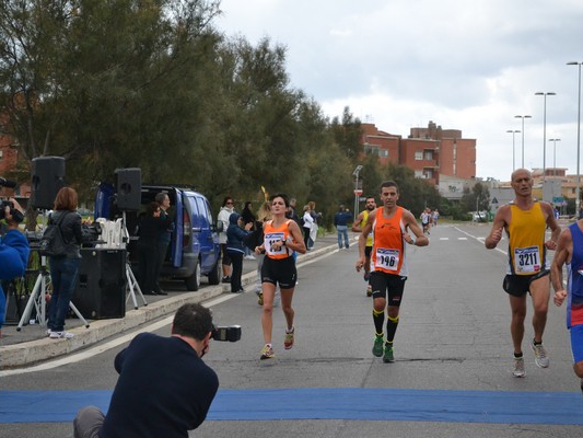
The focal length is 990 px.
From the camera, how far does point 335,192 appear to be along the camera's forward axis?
61.0 meters

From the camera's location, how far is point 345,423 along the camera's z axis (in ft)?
25.5

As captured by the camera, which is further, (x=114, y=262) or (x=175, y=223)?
(x=175, y=223)

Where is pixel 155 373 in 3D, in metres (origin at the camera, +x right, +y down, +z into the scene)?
(-0.63, 0.72, 4.59)

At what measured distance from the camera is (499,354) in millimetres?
11346

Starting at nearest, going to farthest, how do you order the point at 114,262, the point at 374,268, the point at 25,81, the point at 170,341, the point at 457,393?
the point at 170,341
the point at 457,393
the point at 374,268
the point at 114,262
the point at 25,81

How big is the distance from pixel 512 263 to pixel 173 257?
9694 mm

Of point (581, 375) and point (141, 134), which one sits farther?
point (141, 134)

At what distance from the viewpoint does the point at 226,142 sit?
37.5 metres

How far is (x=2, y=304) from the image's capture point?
6.49 meters

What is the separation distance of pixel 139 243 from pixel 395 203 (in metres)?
7.65

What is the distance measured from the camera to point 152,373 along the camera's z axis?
15.1 ft

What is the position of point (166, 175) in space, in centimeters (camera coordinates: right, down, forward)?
(-326, -113, 2590)

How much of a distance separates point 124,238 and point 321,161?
42.8 m

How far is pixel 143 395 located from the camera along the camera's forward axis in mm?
4564

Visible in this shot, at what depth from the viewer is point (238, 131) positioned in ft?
124

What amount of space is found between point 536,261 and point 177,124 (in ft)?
53.5

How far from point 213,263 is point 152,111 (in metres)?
5.05

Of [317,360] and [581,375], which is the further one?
[317,360]

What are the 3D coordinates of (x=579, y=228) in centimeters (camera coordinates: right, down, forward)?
(225, 7, 770)

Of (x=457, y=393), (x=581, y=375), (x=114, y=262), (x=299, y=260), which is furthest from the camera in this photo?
(x=299, y=260)

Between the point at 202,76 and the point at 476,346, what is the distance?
596 inches

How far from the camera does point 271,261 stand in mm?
11535
